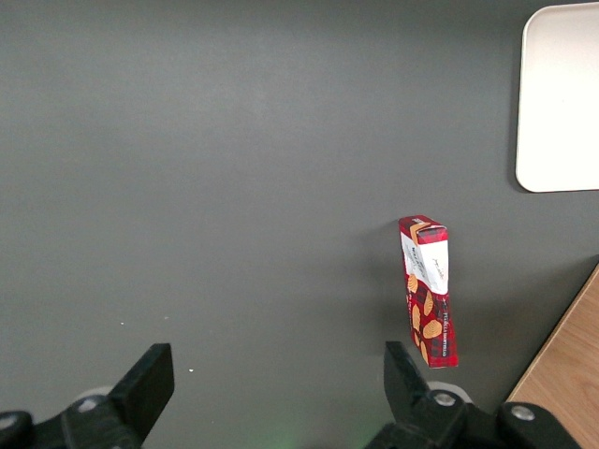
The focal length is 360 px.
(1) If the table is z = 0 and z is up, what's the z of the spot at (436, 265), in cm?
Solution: 11.3
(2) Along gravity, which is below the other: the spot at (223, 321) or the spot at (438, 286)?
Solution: spot at (223, 321)
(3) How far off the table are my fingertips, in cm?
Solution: 43.9
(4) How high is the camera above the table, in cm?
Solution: 58.9
